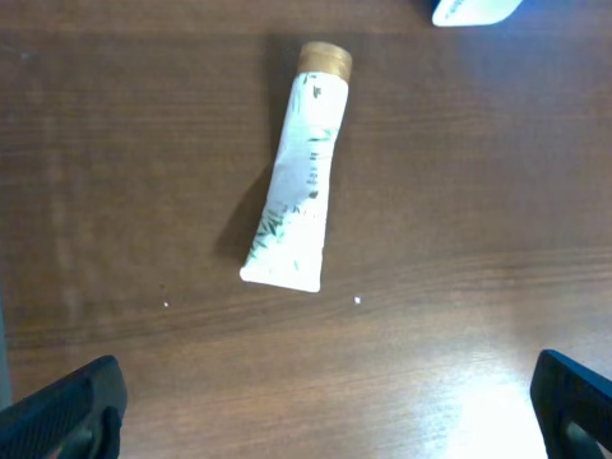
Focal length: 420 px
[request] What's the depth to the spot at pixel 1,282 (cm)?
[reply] 35.0 cm
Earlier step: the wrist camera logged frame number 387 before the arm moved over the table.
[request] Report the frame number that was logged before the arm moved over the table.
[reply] The logged frame number was 387.
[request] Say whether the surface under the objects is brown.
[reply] Yes, it is brown.
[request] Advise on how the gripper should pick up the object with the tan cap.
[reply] Grip it gently around the middle of its body so it isn't squeezed too hard.
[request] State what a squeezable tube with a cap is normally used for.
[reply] Holding and dispensing cream or lotion
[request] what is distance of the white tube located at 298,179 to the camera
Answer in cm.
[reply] 35.4 cm
